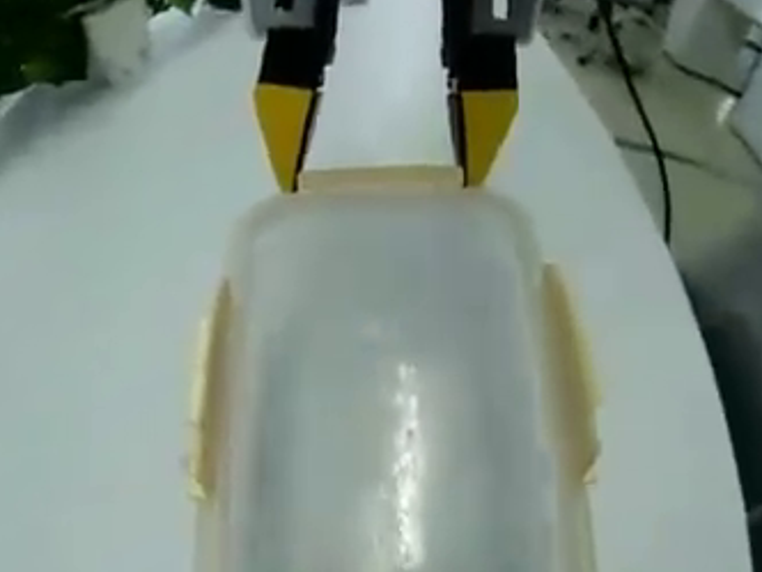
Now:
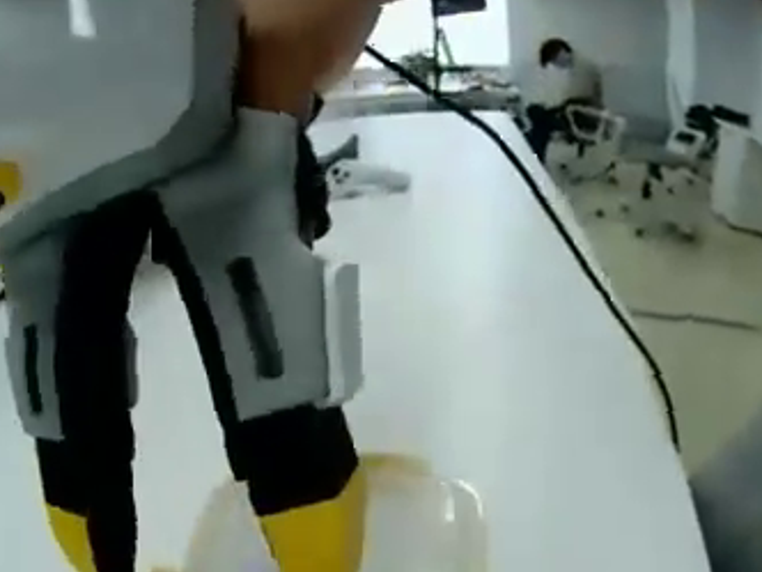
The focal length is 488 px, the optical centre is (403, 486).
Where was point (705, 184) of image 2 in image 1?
[658, 28]
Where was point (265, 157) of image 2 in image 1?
moved
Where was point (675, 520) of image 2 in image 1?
[669, 299]
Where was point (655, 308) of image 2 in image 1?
hidden
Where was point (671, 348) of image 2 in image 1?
hidden
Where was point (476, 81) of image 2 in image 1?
out of view
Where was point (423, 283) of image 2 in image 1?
[399, 76]
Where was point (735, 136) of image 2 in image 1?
out of view
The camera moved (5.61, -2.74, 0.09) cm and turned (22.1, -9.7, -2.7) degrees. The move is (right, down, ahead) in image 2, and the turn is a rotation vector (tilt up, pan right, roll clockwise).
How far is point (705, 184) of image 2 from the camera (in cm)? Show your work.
Match in image 1: (658, 28)
Lens distortion: too large to triangulate
Depth ≈ 287.2 cm
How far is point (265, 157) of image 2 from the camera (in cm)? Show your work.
Match in image 1: it moved, so can't triangulate
Depth ≈ 7.8 cm
